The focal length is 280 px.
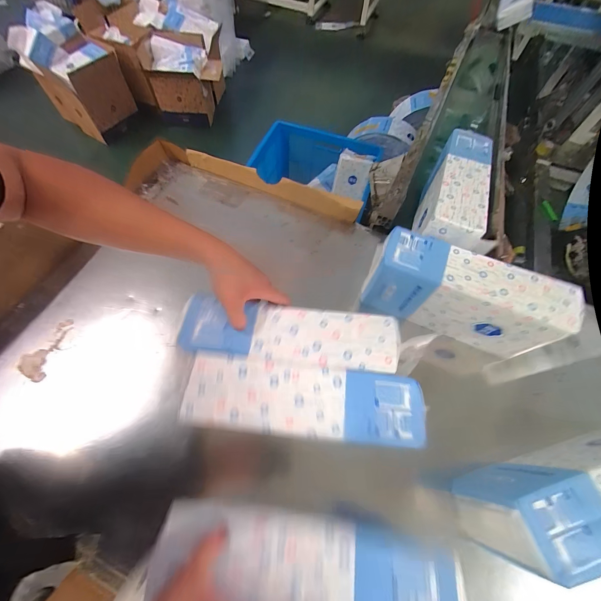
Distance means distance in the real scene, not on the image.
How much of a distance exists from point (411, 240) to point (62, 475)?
2.331 feet

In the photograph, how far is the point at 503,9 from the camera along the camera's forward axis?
1.715 meters

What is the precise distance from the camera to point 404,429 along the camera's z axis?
0.363 metres

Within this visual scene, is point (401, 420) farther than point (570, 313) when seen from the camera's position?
No

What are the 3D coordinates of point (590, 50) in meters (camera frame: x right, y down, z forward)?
(1.713, -1.473, 1.716)

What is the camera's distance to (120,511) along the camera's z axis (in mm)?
446

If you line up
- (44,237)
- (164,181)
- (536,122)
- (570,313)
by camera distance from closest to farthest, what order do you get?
1. (570,313)
2. (44,237)
3. (164,181)
4. (536,122)

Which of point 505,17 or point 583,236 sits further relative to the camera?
point 505,17

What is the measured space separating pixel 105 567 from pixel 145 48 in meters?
2.233

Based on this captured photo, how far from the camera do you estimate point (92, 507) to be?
43.8 cm

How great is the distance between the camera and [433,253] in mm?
487

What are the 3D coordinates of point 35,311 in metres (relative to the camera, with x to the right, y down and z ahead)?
(-0.559, 0.024, 0.593)

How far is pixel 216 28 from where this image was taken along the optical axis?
1723 millimetres

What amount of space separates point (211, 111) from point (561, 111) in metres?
2.348

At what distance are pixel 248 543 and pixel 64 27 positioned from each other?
238.6 centimetres

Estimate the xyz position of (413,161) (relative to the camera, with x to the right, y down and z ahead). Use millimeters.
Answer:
(331, -407, 844)

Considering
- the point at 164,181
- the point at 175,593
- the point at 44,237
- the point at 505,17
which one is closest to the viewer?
the point at 175,593

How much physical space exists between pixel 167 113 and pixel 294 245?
1.834 metres

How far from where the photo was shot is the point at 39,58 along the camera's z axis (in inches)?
58.83

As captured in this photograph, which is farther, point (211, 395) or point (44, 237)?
point (44, 237)

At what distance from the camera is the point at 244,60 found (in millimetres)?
2263

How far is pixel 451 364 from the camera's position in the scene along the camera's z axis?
668 millimetres

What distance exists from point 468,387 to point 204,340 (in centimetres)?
65.3
